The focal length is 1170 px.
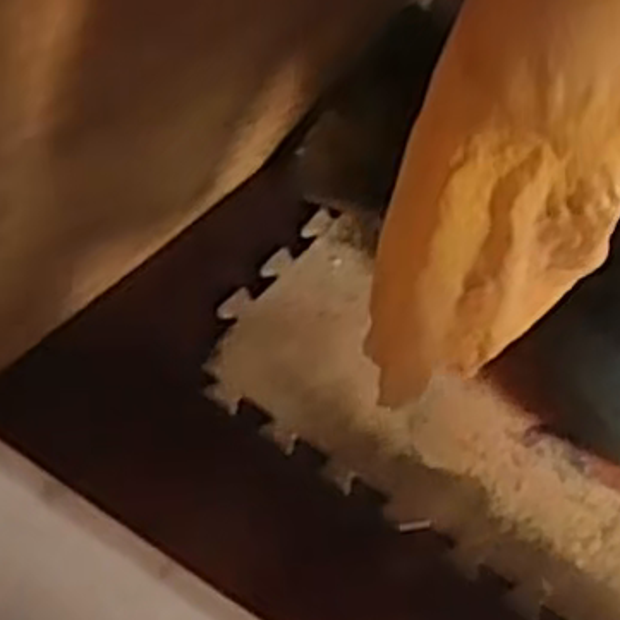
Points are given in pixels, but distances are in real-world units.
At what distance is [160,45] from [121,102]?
0.178 feet

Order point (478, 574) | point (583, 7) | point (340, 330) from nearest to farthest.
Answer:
point (583, 7) < point (478, 574) < point (340, 330)

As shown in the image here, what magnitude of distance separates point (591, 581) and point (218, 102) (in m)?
0.531

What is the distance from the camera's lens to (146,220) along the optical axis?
109.5 centimetres

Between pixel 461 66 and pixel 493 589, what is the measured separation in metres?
0.502

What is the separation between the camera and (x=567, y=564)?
39.10 inches

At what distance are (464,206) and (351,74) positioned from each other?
47.5cm

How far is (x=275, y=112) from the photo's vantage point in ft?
3.735

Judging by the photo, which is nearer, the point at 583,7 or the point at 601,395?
the point at 583,7

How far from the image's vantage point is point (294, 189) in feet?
3.853

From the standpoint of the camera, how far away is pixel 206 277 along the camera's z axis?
1.124m

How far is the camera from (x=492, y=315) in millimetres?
851

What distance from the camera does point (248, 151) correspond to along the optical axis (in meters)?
1.141

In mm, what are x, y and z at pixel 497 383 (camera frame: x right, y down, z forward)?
(170, 67, 1049)

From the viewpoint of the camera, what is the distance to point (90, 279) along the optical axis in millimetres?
1104

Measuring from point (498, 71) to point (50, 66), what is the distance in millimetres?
349

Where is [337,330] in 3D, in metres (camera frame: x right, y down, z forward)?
(0.027, 0.020, 1.110)

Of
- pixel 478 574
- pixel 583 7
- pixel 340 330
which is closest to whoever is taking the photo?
pixel 583 7

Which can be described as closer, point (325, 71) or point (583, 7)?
point (583, 7)

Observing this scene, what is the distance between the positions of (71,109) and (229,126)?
0.668ft

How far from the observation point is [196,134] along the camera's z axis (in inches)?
41.69

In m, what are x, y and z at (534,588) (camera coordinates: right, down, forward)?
(0.194, 0.240, 0.983)
